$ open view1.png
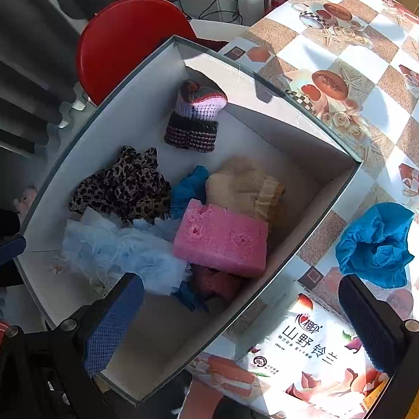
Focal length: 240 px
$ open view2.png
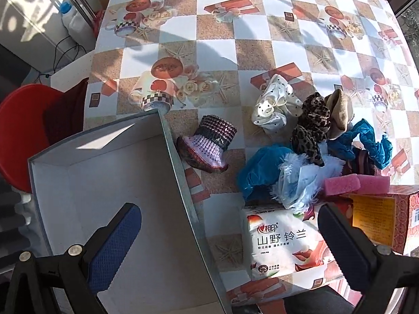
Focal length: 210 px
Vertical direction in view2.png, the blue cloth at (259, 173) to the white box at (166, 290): down.
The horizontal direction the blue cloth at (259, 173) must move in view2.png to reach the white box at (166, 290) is left.
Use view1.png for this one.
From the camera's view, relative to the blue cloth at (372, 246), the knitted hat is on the left.
